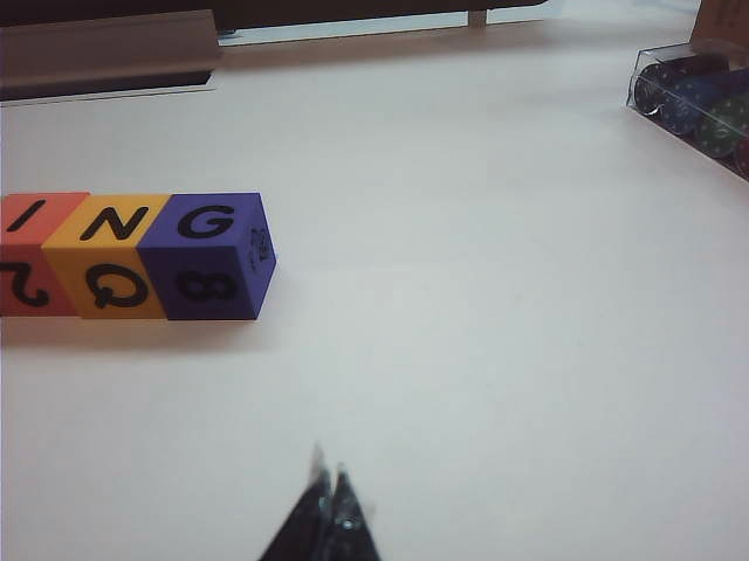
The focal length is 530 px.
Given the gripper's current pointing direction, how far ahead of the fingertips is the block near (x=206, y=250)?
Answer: 171 mm.
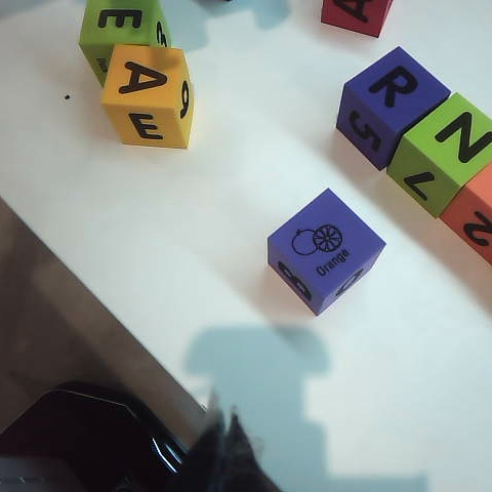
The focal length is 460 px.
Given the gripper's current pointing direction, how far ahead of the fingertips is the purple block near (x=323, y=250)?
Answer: 174 mm.
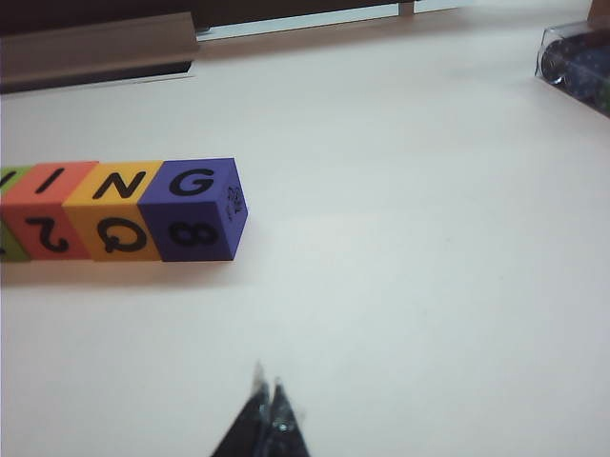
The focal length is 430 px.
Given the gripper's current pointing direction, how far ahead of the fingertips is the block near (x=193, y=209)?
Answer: 173 mm.
